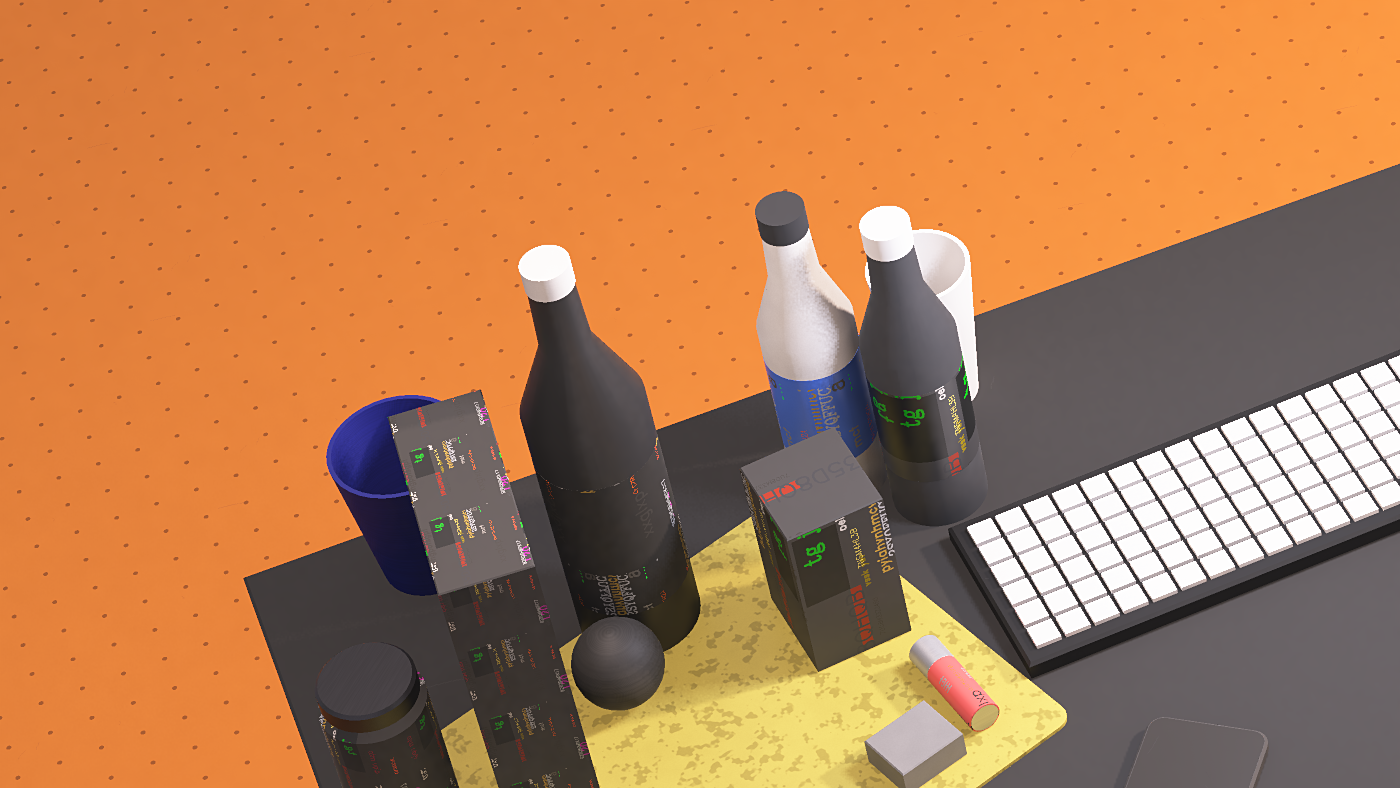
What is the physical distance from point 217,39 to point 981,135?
0.731 m

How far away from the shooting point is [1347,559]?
3069 millimetres

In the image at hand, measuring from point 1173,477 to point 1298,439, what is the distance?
81mm

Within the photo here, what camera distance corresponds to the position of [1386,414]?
312.8 cm

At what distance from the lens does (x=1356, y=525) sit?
306.8 cm

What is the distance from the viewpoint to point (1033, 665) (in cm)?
303.7

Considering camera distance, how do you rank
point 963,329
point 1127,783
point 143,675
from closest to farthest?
point 1127,783 < point 963,329 < point 143,675

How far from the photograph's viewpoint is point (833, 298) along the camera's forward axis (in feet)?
10.078

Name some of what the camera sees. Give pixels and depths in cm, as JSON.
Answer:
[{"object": "bottle", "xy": [917, 382], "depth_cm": 306.0}, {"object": "block", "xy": [915, 747], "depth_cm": 299.4}]

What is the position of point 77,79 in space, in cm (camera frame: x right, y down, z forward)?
(-55.9, -28.2, 457.2)

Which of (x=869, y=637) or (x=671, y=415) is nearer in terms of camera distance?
(x=869, y=637)

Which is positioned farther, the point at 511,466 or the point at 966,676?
the point at 511,466

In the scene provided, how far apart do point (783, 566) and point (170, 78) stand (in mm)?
1644

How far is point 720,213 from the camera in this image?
4296 mm

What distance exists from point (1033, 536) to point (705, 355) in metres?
1.098

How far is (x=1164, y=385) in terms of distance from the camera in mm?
3199

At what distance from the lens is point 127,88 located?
4.551 metres

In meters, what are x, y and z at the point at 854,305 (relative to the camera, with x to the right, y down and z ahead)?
(0.127, -0.073, 4.188)
